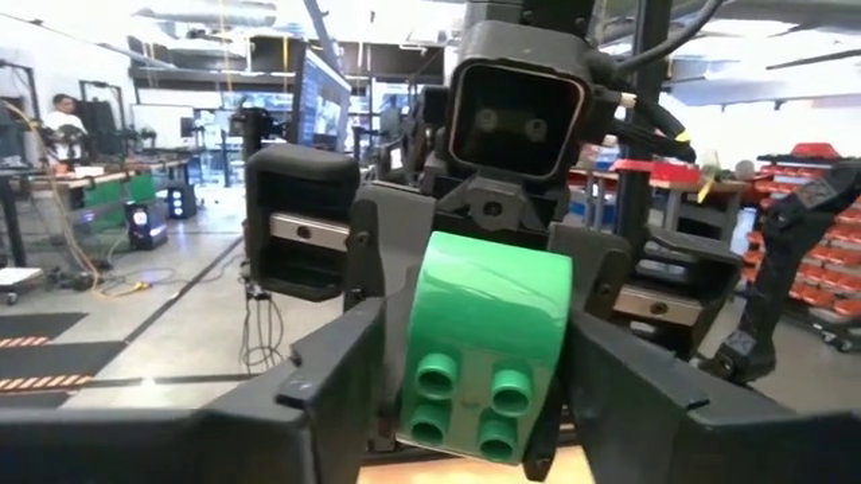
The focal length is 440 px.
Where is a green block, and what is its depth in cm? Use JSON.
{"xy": [489, 317], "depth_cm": 9.1}
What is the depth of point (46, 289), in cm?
334.9
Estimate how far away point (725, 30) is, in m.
4.436
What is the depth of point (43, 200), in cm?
354.9
